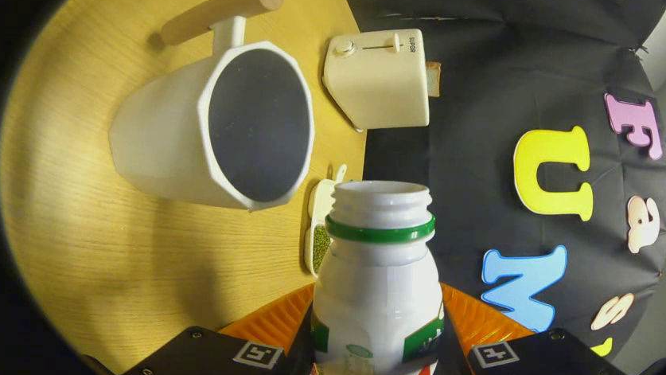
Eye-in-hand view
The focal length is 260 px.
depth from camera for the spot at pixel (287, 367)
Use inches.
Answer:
2.7 in
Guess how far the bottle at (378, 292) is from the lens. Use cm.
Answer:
8.4 cm
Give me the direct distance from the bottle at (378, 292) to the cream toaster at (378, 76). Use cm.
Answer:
35.5 cm
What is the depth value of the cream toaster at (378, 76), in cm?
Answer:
35.0 cm
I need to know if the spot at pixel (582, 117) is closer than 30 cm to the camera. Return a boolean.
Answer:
False
